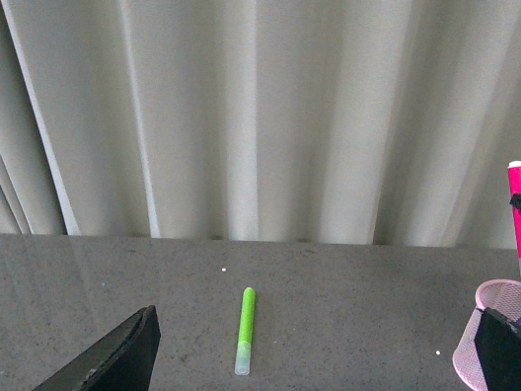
How far must the fingertips go to be at the pink pen at (518, 183)? (in inches) 11.9 inches
